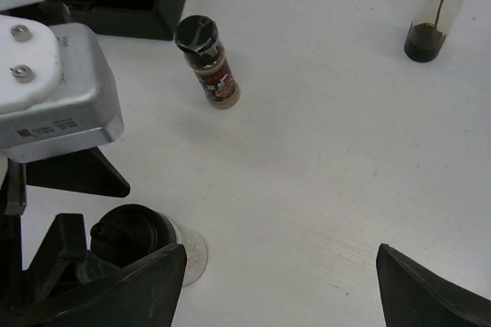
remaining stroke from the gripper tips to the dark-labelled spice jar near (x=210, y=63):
0.25 metres
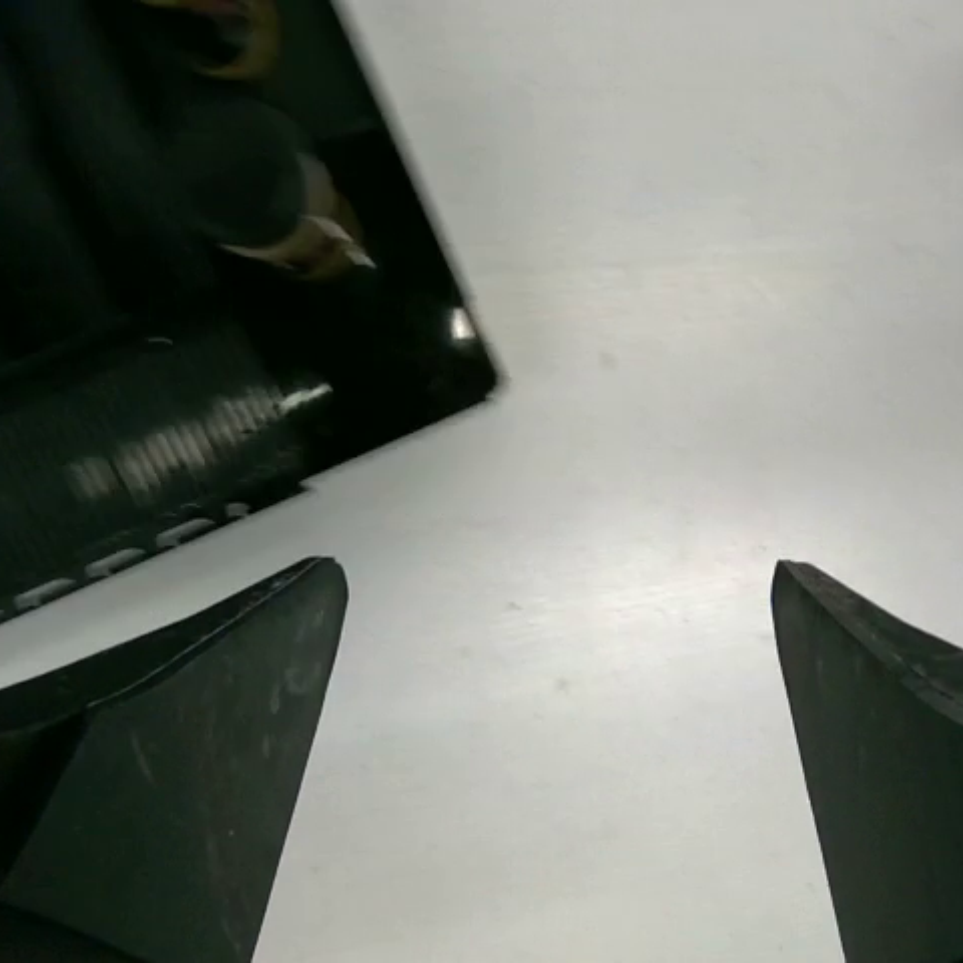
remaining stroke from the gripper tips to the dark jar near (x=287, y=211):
0.12 metres
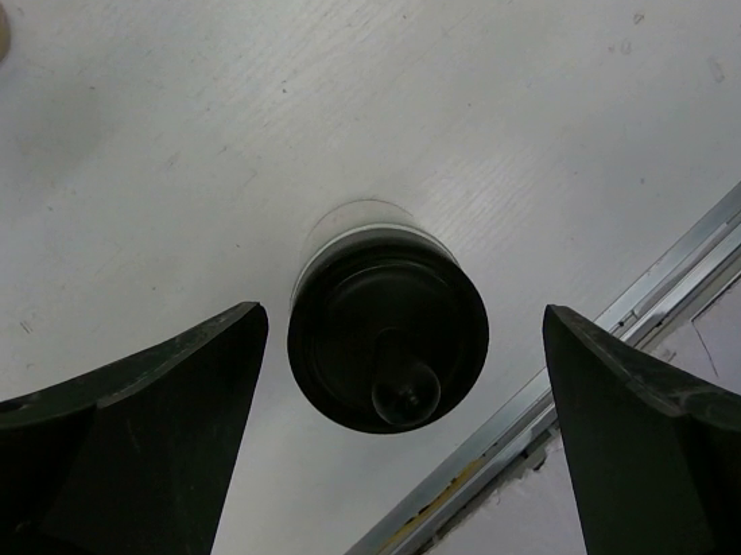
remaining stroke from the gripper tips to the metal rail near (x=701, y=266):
0.10 metres
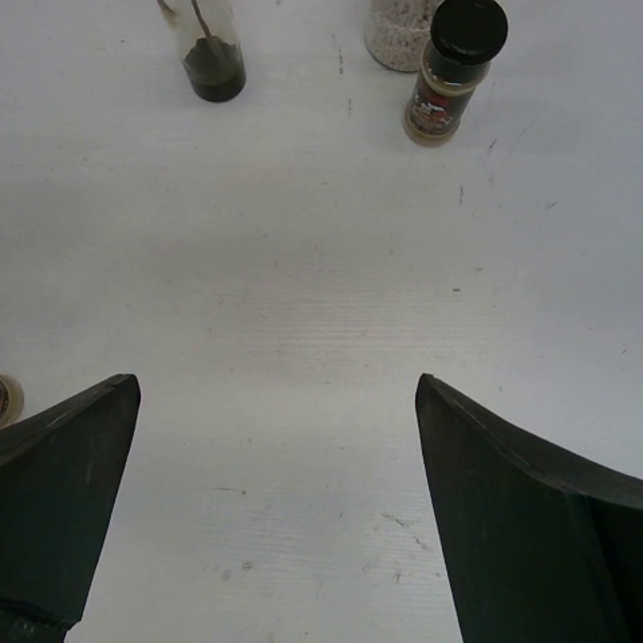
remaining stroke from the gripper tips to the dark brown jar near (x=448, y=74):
0.22 metres
